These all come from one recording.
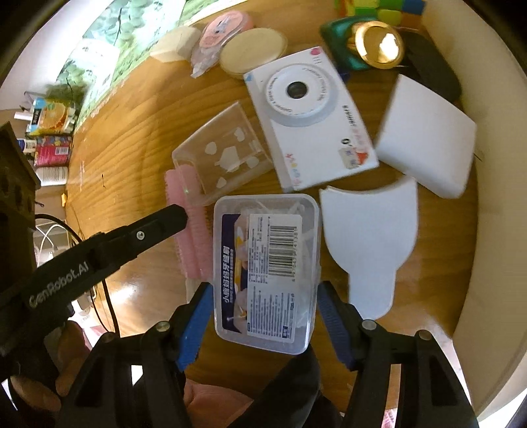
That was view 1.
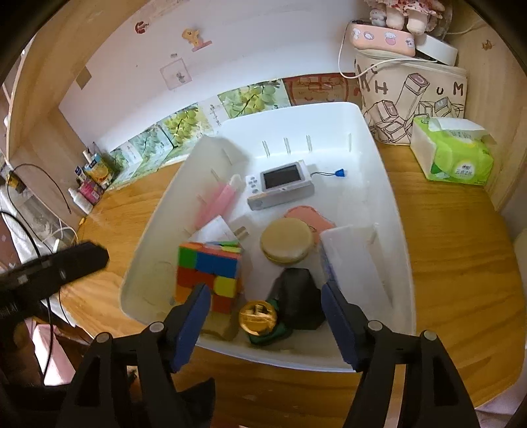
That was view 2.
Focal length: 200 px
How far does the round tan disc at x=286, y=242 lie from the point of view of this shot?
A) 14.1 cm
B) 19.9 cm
B) 19.9 cm
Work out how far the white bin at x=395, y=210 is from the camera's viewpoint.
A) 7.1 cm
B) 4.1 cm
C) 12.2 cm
C) 12.2 cm
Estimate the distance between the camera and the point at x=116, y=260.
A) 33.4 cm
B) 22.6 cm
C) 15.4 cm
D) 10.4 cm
A) 33.4 cm
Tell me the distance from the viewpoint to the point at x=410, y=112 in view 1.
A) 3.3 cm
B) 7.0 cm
B) 7.0 cm
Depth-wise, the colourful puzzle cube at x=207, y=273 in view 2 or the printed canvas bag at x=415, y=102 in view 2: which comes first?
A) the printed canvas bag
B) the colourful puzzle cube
B) the colourful puzzle cube
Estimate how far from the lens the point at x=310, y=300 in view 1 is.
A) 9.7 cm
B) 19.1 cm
A) 9.7 cm
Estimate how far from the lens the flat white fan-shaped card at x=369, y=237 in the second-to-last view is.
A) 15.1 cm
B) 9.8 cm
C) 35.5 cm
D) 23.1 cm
B) 9.8 cm
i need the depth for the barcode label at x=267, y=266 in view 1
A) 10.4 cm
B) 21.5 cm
A) 10.4 cm
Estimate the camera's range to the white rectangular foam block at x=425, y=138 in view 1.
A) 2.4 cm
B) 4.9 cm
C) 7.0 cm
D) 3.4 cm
C) 7.0 cm
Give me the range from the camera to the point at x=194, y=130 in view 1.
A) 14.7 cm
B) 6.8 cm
A) 14.7 cm
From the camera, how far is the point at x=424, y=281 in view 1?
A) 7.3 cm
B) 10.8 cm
B) 10.8 cm
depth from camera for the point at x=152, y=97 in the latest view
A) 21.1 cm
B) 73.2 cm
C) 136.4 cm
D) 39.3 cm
D) 39.3 cm
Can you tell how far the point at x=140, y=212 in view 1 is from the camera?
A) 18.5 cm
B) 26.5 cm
A) 18.5 cm
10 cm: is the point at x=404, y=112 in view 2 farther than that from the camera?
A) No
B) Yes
B) Yes
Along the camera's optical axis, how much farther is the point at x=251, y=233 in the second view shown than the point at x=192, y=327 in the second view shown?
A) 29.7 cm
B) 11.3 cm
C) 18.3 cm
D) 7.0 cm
C) 18.3 cm
